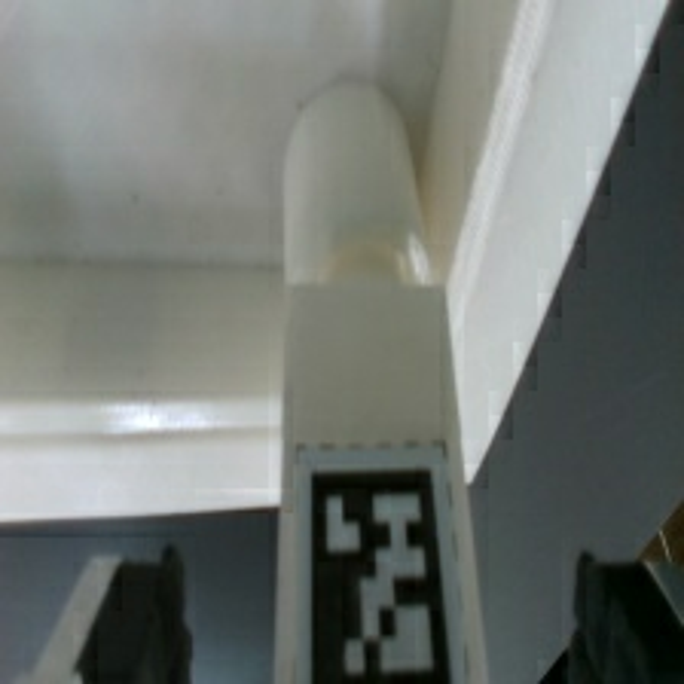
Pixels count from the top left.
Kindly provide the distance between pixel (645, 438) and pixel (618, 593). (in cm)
16.3
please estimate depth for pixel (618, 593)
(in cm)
7.6
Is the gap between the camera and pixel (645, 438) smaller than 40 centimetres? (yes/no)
yes
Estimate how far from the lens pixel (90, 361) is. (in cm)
11.7
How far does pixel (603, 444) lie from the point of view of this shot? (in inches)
8.3
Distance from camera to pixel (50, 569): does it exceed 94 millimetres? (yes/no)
yes
